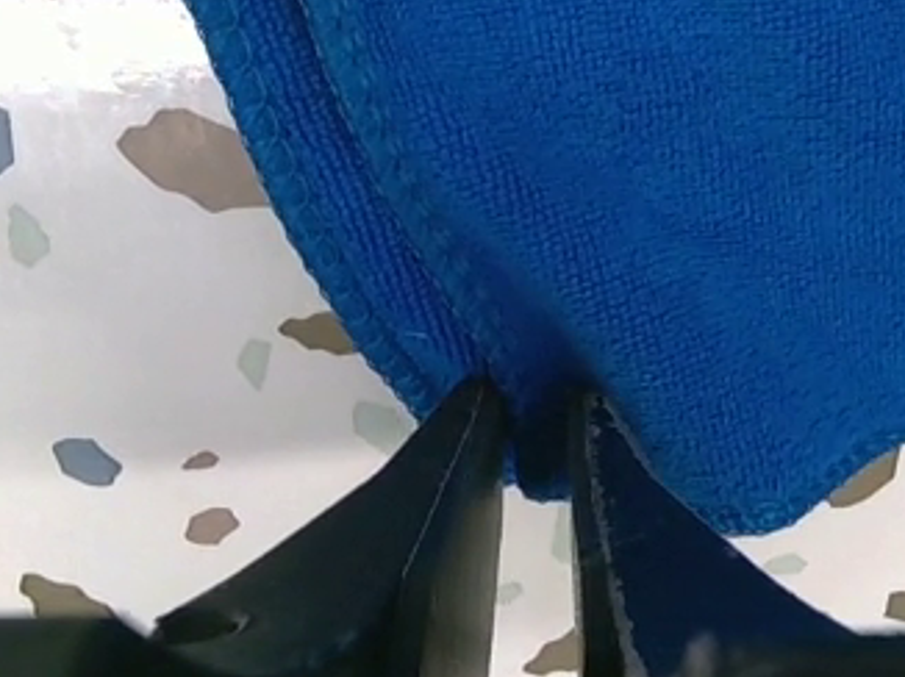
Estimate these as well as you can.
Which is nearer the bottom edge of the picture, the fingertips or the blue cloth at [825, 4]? The fingertips are closer to the bottom edge than the blue cloth at [825, 4].
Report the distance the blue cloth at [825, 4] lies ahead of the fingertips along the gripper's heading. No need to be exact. Close to 3 cm.
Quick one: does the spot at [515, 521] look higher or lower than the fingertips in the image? The spot at [515, 521] is lower in the image.
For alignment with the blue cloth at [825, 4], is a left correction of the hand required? nope
